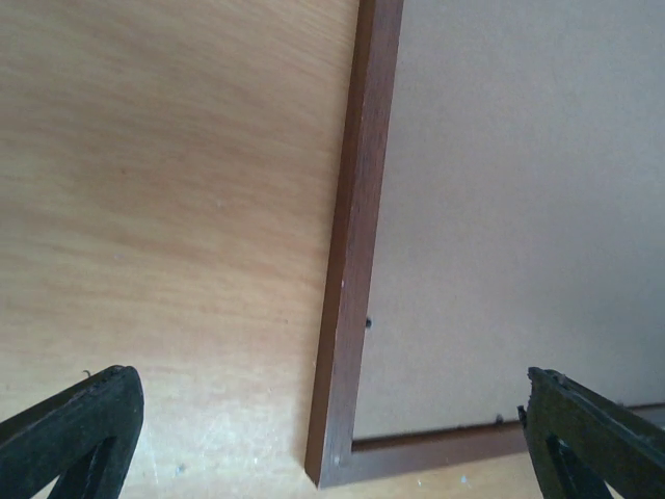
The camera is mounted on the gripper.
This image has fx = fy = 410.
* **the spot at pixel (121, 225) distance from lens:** 15.2 cm
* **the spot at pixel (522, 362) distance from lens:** 25.4 cm
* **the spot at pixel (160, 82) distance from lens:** 15.6 cm
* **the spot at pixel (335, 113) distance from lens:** 19.0 cm
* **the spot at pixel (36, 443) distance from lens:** 6.3 cm
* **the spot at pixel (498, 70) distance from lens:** 23.5 cm
